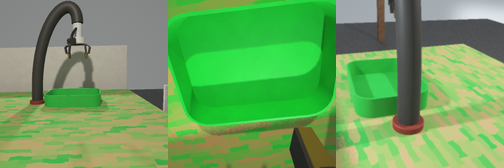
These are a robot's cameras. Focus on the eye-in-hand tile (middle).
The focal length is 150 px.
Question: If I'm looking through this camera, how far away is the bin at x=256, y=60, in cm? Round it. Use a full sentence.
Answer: The camera is separated from the bin at x=256, y=60 by 35 centimeters.

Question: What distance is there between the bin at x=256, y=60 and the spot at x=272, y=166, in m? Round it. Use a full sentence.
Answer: The real-world distance between the bin at x=256, y=60 and the spot at x=272, y=166 is approximately 0.37 meters.

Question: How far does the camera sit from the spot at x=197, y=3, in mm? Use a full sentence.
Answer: In this image, the depth of the spot at x=197, y=3 is roughly 286 millimeters.

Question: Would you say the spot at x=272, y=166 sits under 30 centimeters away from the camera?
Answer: No

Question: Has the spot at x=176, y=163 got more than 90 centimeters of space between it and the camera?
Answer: No

